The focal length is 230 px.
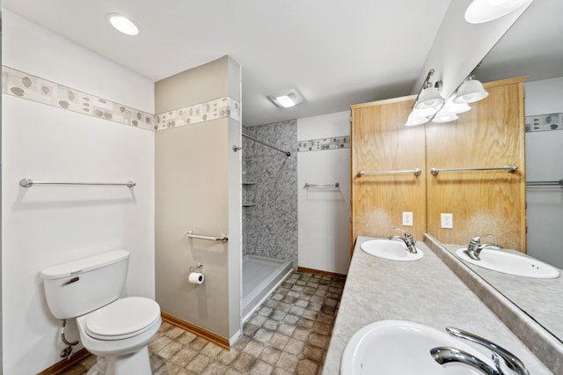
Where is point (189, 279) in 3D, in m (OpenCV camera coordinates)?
(-0.72, 0.72, 1.80)

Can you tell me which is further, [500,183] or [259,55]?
[259,55]

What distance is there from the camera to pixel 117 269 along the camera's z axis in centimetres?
172

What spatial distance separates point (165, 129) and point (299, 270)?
7.77 feet

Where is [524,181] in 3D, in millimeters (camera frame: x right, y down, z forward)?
(994, -23, 940)

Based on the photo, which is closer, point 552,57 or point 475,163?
point 552,57

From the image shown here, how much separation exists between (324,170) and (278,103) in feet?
3.40

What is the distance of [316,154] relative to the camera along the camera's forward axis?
306cm

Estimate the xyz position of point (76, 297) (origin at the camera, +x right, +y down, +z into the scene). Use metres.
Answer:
(-1.35, 0.72, 1.51)

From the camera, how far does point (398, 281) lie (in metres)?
1.26

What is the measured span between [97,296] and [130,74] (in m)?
1.76

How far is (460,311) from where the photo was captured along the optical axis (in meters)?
1.00

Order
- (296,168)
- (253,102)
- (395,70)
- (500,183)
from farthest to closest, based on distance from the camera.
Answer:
(296,168)
(253,102)
(395,70)
(500,183)

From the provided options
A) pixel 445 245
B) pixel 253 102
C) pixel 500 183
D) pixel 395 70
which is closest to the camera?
pixel 500 183

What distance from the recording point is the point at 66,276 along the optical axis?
1469 mm

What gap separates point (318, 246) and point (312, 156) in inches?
47.5

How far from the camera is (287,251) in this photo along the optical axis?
10.6 feet

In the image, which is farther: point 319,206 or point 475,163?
point 319,206

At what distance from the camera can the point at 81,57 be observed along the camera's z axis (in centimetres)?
168

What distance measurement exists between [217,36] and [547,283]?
2113 millimetres

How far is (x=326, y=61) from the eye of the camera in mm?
1840

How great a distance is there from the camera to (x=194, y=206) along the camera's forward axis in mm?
1920

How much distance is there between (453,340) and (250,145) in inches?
124
